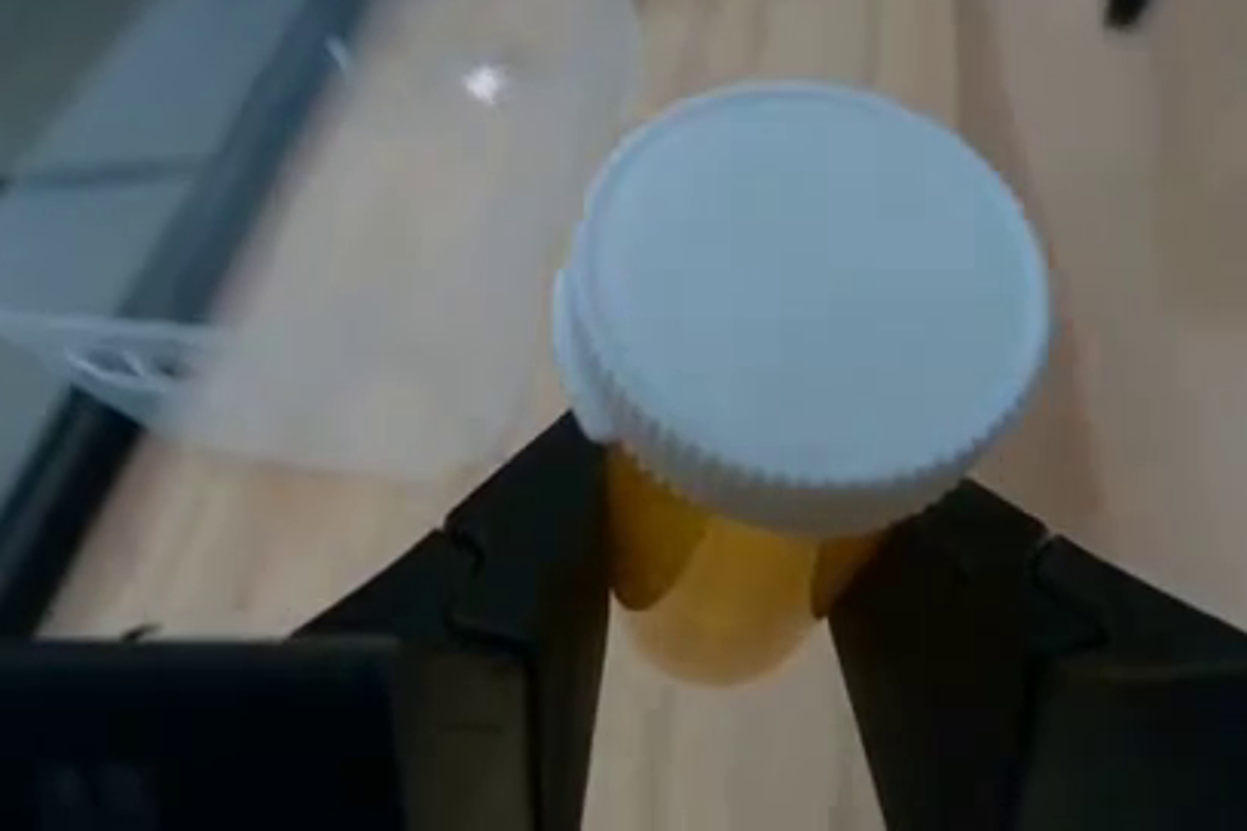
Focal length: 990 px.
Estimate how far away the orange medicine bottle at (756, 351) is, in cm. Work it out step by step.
True size ≈ 2.8 cm
Endpoints: (591, 189), (918, 510)
Apparent size = √((918 - 591)² + (510 - 189)²) = 458 px
Depth = focal length × true size / apparent size = 990 × 2.8 / 458 = 6.1 cm
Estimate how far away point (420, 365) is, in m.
0.29
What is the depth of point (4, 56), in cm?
270.2
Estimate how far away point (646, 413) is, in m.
0.06
